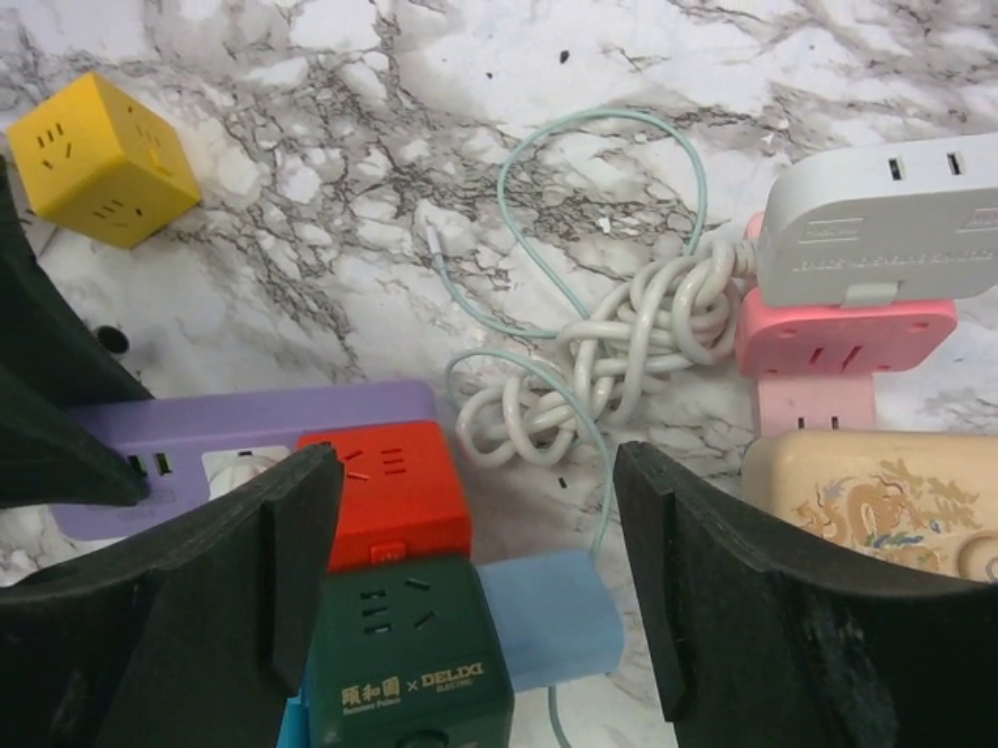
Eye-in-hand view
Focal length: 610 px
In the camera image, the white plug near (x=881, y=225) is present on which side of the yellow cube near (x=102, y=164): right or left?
right
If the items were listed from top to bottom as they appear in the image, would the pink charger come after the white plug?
yes
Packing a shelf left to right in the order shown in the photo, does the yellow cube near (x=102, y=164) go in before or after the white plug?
before
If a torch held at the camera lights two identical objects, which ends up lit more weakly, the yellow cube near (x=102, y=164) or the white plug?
the yellow cube
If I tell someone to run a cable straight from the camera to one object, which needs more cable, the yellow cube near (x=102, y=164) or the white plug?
the yellow cube
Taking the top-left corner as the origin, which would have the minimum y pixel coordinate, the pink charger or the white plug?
the white plug
